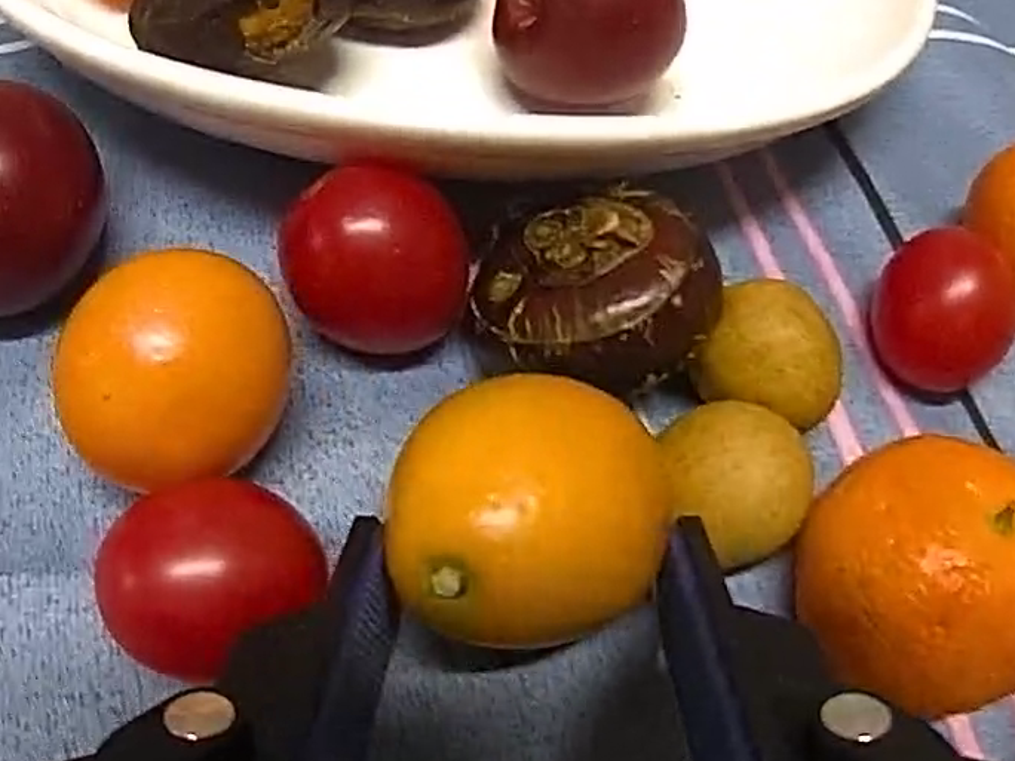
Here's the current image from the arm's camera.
Measured against the mandarin seen at 932,573, the yellow-orange fruit seen at 527,511 falls to the left in the image.
direction to move the mandarin seen at 932,573 to reach the red tomato seen at 208,573, left or right: left
